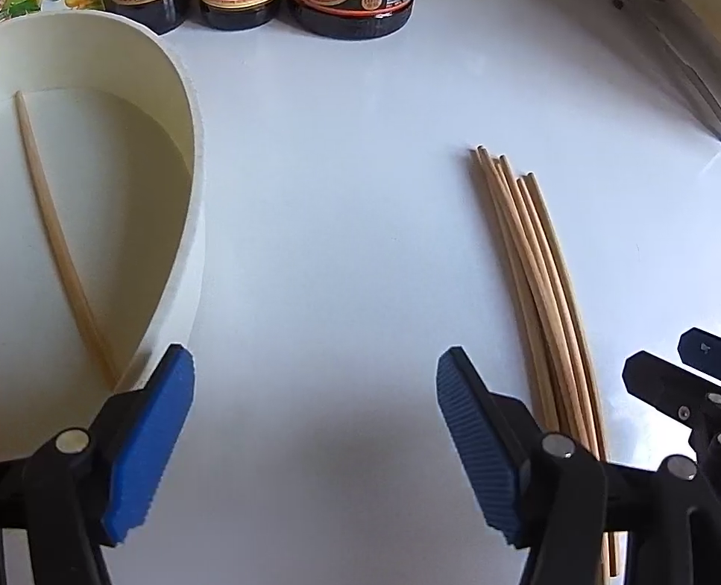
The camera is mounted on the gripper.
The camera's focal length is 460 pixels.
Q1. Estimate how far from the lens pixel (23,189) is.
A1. 19.8 cm.

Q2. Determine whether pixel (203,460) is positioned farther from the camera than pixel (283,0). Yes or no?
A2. No.

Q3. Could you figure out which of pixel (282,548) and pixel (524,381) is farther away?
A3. Pixel (524,381).

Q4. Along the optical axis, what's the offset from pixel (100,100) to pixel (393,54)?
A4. 7.5 cm.

